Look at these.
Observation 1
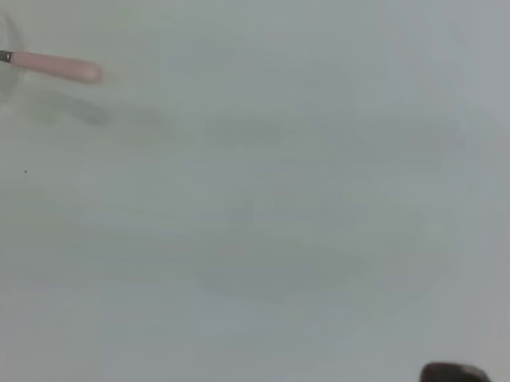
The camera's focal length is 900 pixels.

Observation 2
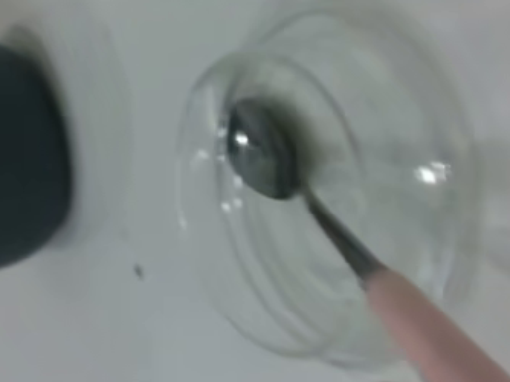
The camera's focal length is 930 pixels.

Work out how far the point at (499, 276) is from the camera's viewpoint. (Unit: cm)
Measured from the camera, the point at (499, 276) is 19.6cm away.
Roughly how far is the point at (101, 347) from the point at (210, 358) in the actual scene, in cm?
As the crow flies, the point at (101, 347) to the point at (210, 358) is 8.5cm.
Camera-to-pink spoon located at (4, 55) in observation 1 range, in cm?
The depth of the pink spoon located at (4, 55) in observation 1 is 54.5cm.
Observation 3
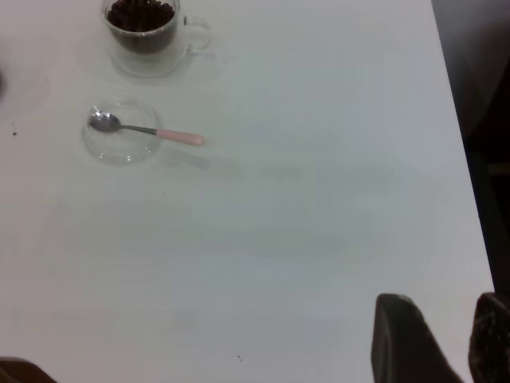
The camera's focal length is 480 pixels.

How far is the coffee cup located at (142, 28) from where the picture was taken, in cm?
The photo places the coffee cup located at (142, 28) at a depth of 54.7cm.
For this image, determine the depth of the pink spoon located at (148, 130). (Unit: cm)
Measured from the camera, the pink spoon located at (148, 130) is 55.8cm away.
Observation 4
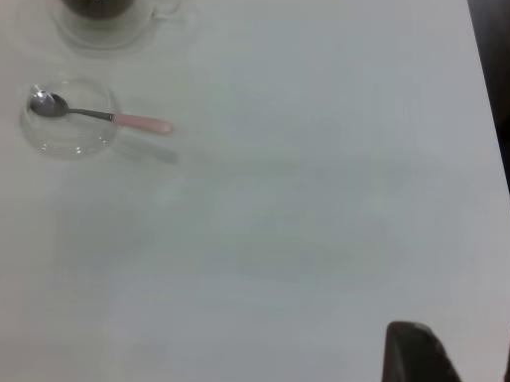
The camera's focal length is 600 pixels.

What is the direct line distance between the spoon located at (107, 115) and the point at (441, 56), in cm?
As the crow flies, the spoon located at (107, 115) to the point at (441, 56) is 33.7cm.
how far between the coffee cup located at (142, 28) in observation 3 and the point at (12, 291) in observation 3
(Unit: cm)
The point at (12, 291) in observation 3 lies at a distance from the coffee cup located at (142, 28) in observation 3 of about 30.9cm.
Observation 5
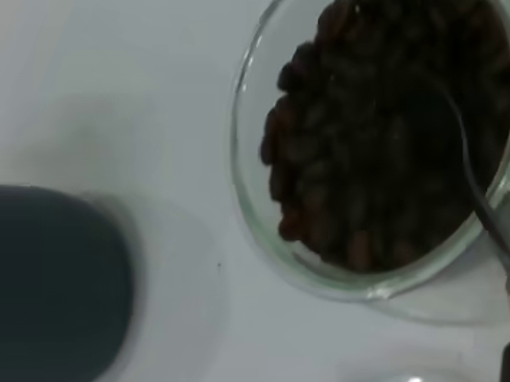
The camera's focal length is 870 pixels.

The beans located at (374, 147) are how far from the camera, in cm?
Seen from the camera, the beans located at (374, 147) lie at a depth of 20.9cm.
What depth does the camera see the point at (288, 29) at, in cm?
The depth of the point at (288, 29) is 23.5cm.
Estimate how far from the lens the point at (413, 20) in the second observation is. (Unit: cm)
The distance from the camera to the point at (413, 20) in the second observation comes out to 19.9cm.
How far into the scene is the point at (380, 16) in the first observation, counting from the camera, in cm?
The distance between the lens and the point at (380, 16) in the first observation is 59.2cm.
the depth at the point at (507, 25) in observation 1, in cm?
The range from the camera to the point at (507, 25) in observation 1 is 59.9cm.
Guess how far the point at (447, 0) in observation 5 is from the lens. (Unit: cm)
By my estimate, the point at (447, 0) in observation 5 is 20.9cm from the camera.
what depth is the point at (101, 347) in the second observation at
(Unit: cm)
The point at (101, 347) in the second observation appears at a camera distance of 37.3cm.
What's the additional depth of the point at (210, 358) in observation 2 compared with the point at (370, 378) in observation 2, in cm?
Relative to the camera, the point at (210, 358) in observation 2 is deeper than the point at (370, 378) in observation 2 by 6.5cm.
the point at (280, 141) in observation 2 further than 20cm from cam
yes
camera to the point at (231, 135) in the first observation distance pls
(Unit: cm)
The distance from the camera to the point at (231, 135) in the first observation comes out to 53.9cm.
